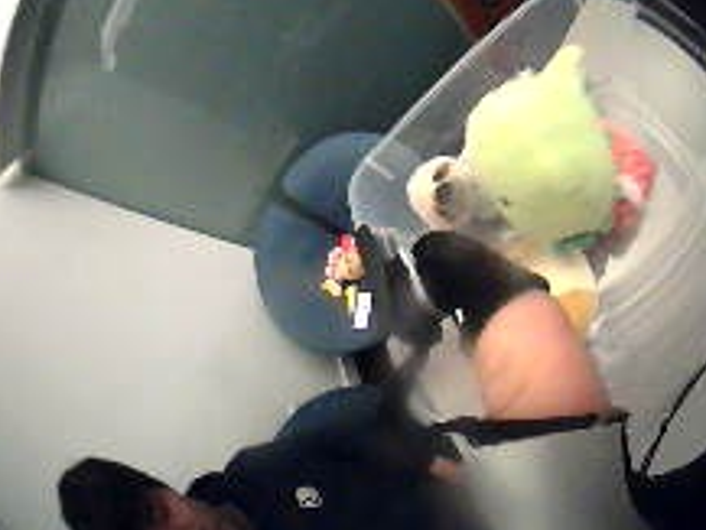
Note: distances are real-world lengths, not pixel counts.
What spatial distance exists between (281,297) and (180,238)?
62.7 cm

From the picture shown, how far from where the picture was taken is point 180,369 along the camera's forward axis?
83.3 cm

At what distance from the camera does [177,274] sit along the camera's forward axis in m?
1.04

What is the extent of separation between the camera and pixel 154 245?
1.02 metres

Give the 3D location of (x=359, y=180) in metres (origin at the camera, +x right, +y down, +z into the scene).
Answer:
(0.008, -0.098, 0.283)

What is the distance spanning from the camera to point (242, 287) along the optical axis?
1259 mm

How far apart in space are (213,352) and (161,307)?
0.30 meters

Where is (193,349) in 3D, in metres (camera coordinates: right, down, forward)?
(-0.654, 0.368, 0.916)

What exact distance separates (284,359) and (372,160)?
1.15 metres

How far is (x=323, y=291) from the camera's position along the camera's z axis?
1125mm

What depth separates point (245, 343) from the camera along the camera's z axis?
1.10m

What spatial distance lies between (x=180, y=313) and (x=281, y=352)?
20.07 inches

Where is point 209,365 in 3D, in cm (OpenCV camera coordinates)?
(-58.6, 43.4, 92.7)

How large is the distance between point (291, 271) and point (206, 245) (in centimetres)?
52.0

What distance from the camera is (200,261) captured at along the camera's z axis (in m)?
1.16

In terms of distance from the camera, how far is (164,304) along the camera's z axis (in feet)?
3.03

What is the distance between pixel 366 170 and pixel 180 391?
1032 mm

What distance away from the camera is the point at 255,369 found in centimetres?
105.9
